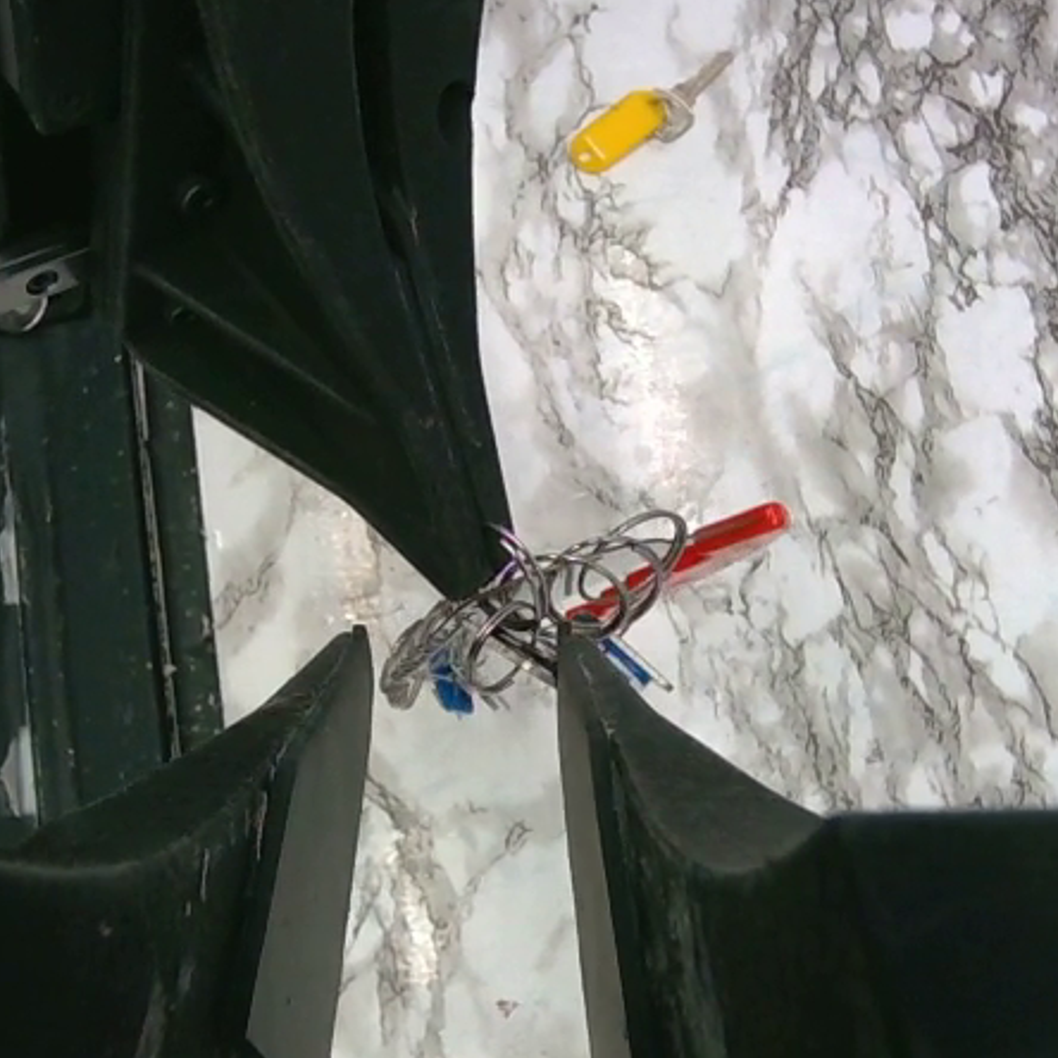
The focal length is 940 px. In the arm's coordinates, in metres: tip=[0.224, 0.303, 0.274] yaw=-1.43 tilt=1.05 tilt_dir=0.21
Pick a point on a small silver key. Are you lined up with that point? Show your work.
Small silver key: pixel (677, 96)
Where the gripper would land if lowered straight down: (555, 678)
Offset right in the picture: about 0.063 m
Offset up in the picture: about 0.266 m
Picture right, in the arm's axes = (cos(yaw), sin(yaw)) = (cos(-1.43), sin(-1.43)) = (0.140, -0.990)
Picture up, in the arm's axes = (-sin(yaw), cos(yaw)) = (0.990, 0.140)
Move = offset right * picture right + offset up * picture up = 0.063 * (0.140, -0.990) + 0.266 * (0.990, 0.140) = (0.272, -0.025) m
Target = tip + move = (0.224, 0.303) + (0.272, -0.025) = (0.496, 0.278) m
Length of the move = sqrt(0.272^2 + (-0.025)^2) = 0.273 m
Lined up (within 0.02 m)? 0.273 >= 0.02, so no
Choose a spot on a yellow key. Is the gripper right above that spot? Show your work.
Yellow key: pixel (635, 117)
Where the gripper would land if lowered straight down: (555, 678)
Offset right in the picture: about 0.043 m
Offset up in the picture: about 0.254 m
Picture right, in the arm's axes = (cos(yaw), sin(yaw)) = (cos(-1.43), sin(-1.43)) = (0.140, -0.990)
Picture up, in the arm's axes = (-sin(yaw), cos(yaw)) = (0.990, 0.140)
Move = offset right * picture right + offset up * picture up = 0.043 * (0.140, -0.990) + 0.254 * (0.990, 0.140) = (0.257, -0.007) m
Target = tip + move = (0.224, 0.303) + (0.257, -0.007) = (0.481, 0.296) m
Length of the move = sqrt(0.257^2 + (-0.007)^2) = 0.257 m
Lined up (within 0.02 m)? 0.257 >= 0.02, so no
